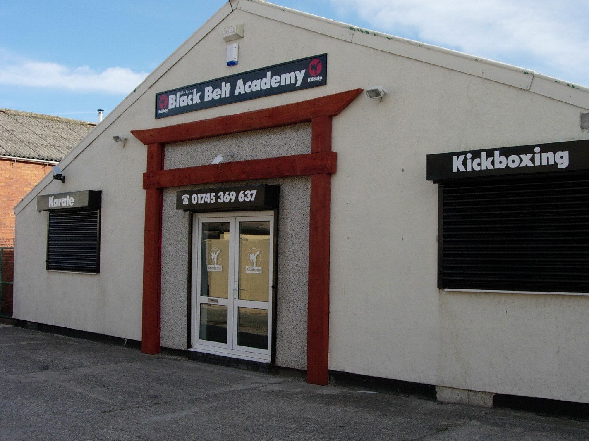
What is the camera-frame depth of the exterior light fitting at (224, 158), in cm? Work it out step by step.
Opposite edges: (212, 160), (234, 156)
True size across the line of sight ≈ 32.6 cm
Size in the image = √((234 − 212)² + (160 − 156)²) = 22 px
Focal length ≈ 730 px
Depth = focal length × true size / size in the image = 730 × 32.6 / 22 = 1081.7 cm
